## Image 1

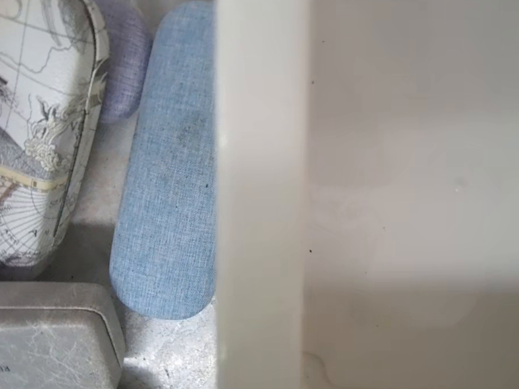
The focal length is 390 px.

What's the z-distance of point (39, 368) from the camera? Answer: Looking through the camera, point (39, 368) is about 0.201 meters away.
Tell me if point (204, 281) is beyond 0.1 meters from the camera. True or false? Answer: true
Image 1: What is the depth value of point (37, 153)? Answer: The range from the camera to point (37, 153) is 0.176 meters.
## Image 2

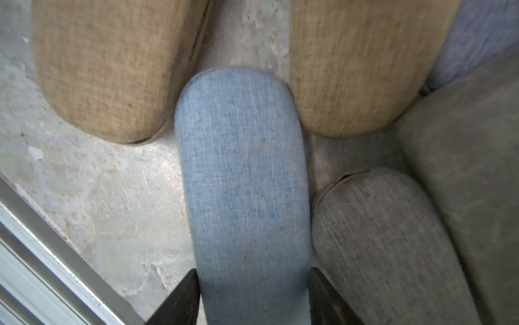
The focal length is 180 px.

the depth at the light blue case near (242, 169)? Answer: Seen from the camera, the light blue case near (242, 169) lies at a depth of 0.081 meters.
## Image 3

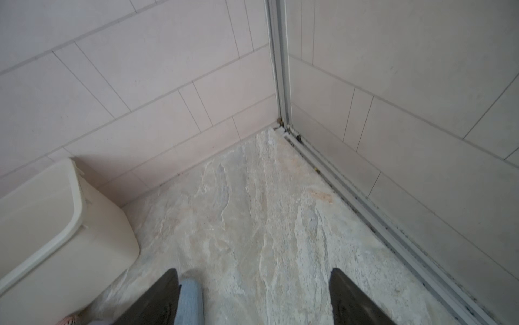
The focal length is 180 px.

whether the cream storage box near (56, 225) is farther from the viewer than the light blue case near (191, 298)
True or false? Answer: true
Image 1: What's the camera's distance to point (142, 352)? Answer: Point (142, 352) appears at a camera distance of 0.244 meters.
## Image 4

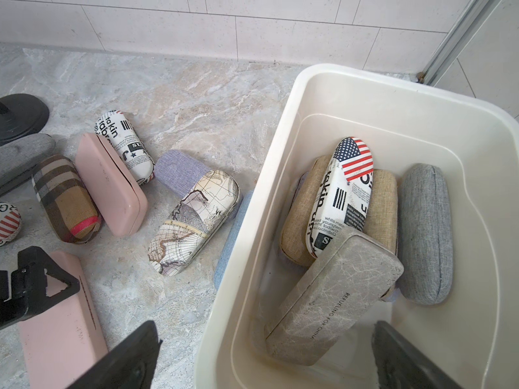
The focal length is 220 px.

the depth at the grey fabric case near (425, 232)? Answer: In this image, the depth of the grey fabric case near (425, 232) is roughly 0.235 meters.
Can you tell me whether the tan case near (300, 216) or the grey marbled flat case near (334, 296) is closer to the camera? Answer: Of the tan case near (300, 216) and the grey marbled flat case near (334, 296), the camera is closer to the grey marbled flat case.
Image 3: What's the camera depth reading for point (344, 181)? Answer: The estimated depth of point (344, 181) from the camera is 0.423 meters.
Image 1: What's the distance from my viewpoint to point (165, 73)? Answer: The distance between the lens and point (165, 73) is 0.194 meters.
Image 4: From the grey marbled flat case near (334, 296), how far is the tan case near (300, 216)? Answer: The actual distance between the grey marbled flat case near (334, 296) and the tan case near (300, 216) is close to 0.095 meters.
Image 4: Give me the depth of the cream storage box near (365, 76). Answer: The cream storage box near (365, 76) has a depth from the camera of 0.247 meters.
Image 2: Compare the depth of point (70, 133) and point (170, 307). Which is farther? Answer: Comparing point (170, 307) and point (70, 133), the more distant object is point (70, 133).
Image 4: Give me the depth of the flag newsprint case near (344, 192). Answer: The flag newsprint case near (344, 192) has a depth from the camera of 0.254 meters.
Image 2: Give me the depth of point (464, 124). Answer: Relative to the camera, point (464, 124) sits at a depth of 0.068 meters.
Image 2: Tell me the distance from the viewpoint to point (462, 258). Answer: The camera's distance to point (462, 258) comes out to 0.085 meters.
